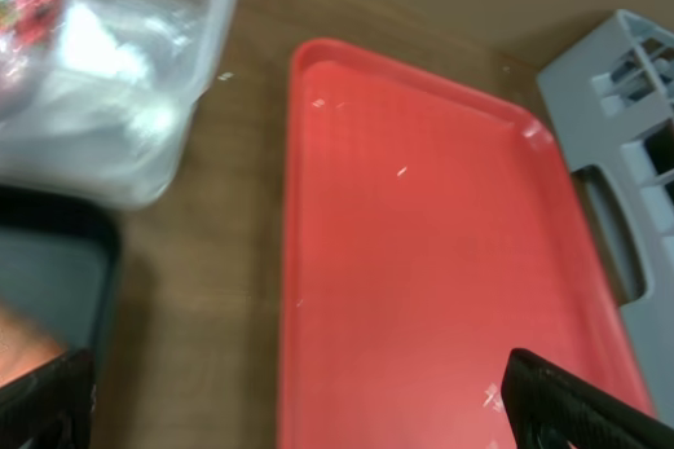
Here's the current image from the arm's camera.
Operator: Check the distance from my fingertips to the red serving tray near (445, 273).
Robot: Approx. 25.2 cm.
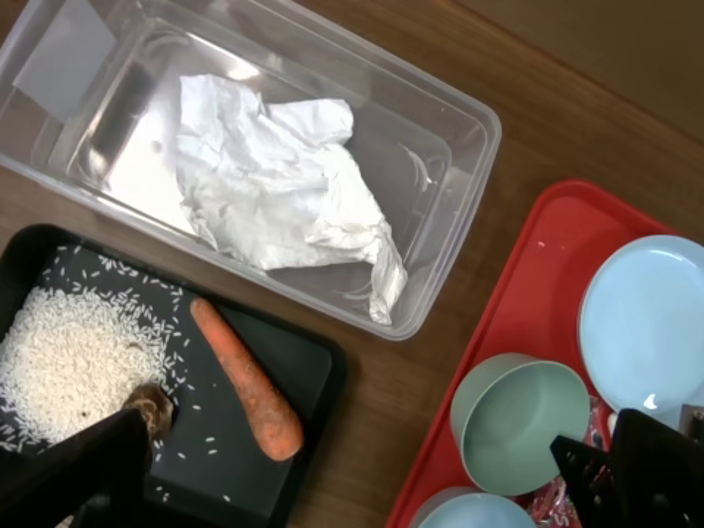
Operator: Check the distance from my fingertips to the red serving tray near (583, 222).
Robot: Approx. 42.7 cm.
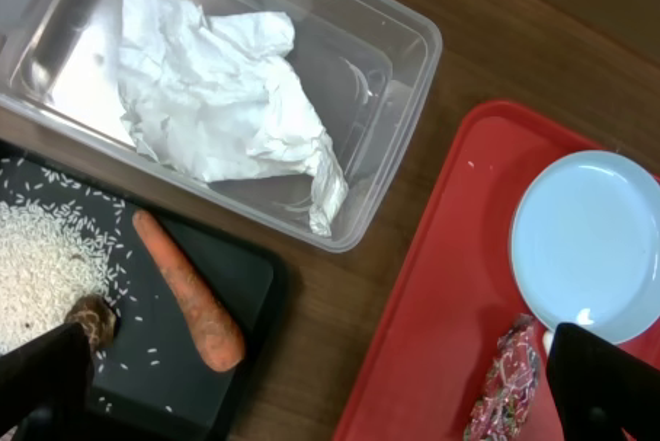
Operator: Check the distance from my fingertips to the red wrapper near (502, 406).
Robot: Approx. 41.2 cm.
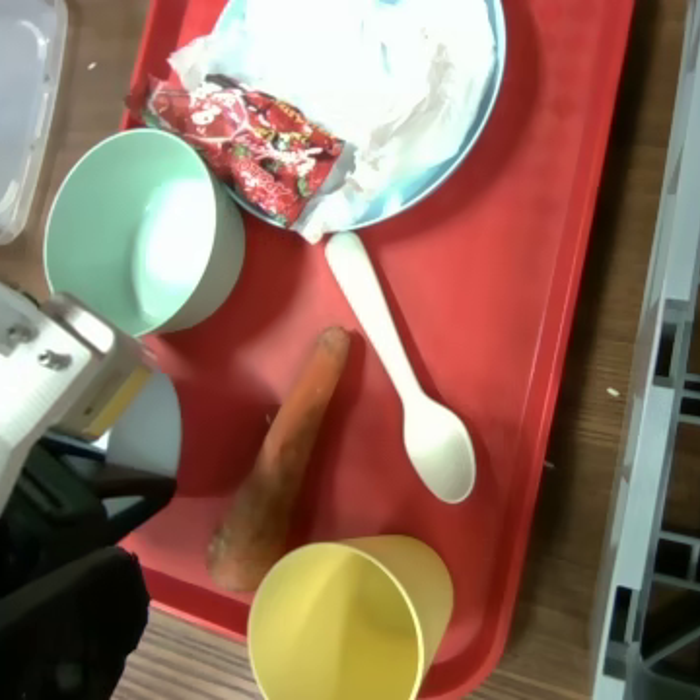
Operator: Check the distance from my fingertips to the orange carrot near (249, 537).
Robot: Approx. 24.7 cm.
